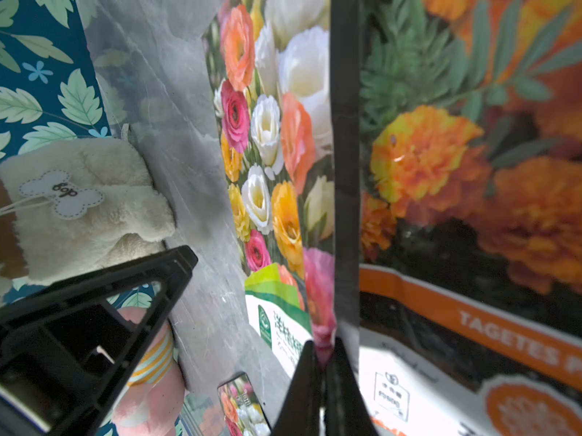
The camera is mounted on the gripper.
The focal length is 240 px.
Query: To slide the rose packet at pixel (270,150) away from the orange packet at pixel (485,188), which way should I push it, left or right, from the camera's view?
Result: left
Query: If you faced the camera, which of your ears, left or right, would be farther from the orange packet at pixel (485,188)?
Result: right
